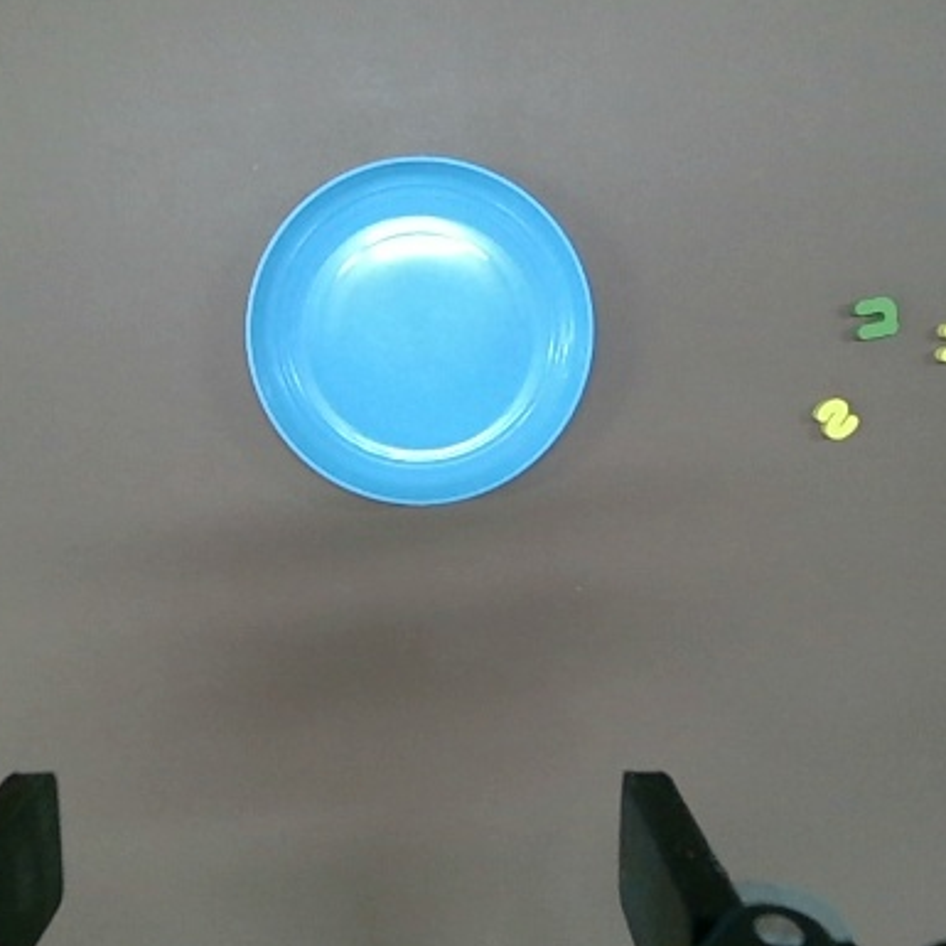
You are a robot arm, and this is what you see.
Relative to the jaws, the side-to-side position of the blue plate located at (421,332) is 2.0 centimeters to the right.
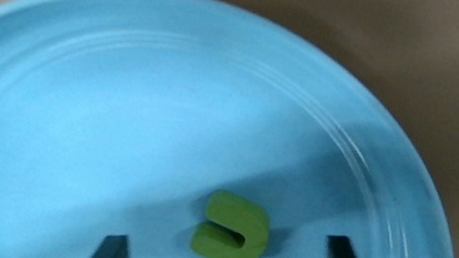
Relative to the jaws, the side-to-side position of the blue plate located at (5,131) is 7.6 centimeters to the left.
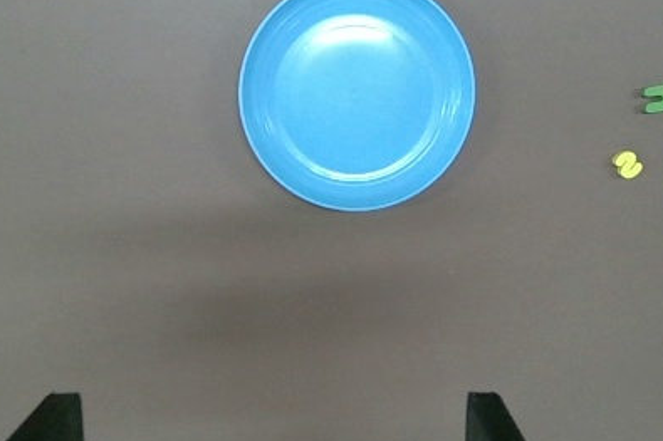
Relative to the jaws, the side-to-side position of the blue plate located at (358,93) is 4.5 centimeters to the right.
